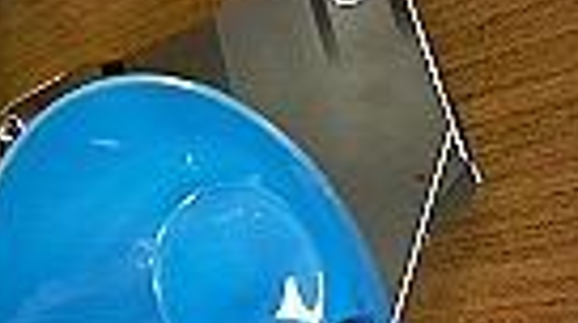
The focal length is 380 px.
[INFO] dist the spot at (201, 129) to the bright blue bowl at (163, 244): 0.072 m.
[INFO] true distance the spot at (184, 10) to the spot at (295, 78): 0.357 m.
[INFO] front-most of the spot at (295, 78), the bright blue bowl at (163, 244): The bright blue bowl at (163, 244).
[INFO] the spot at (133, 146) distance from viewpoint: 0.171 m.
